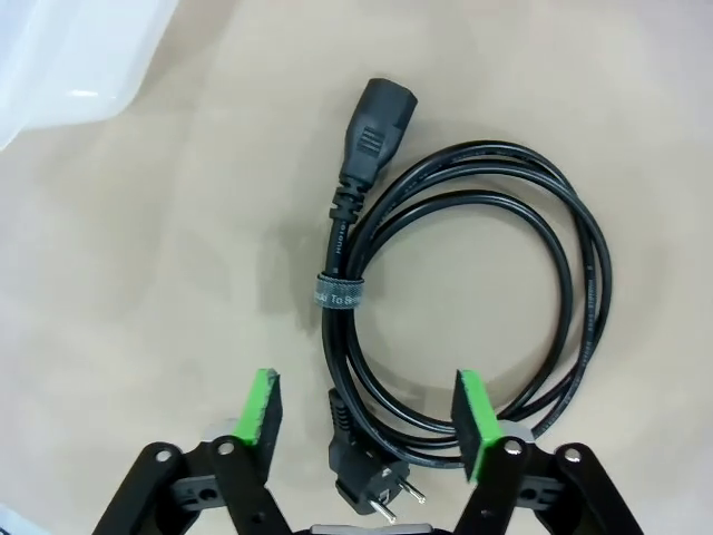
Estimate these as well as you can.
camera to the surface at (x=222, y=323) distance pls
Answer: 0.188 metres
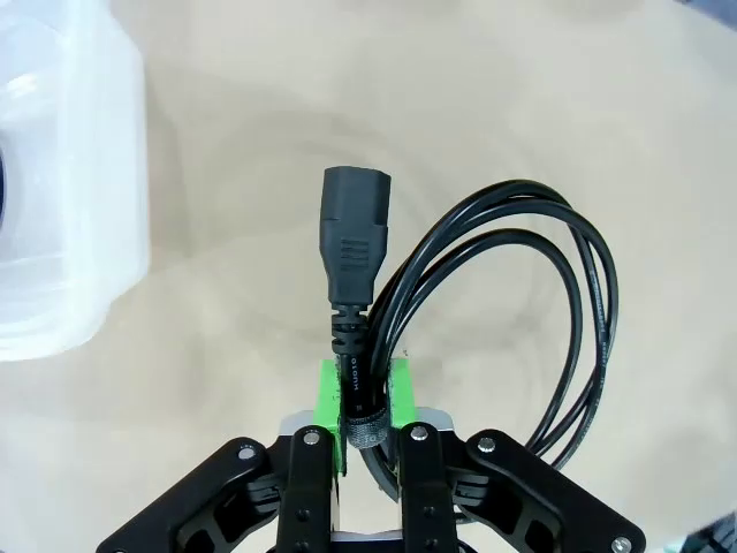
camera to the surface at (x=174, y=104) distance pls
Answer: 0.240 metres
